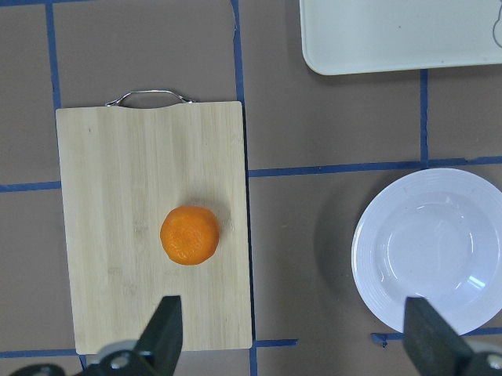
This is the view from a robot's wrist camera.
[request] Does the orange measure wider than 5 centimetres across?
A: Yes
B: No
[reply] A
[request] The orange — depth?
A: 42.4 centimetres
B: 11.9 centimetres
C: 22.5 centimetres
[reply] A
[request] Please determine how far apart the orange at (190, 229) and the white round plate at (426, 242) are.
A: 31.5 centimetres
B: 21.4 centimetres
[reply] A
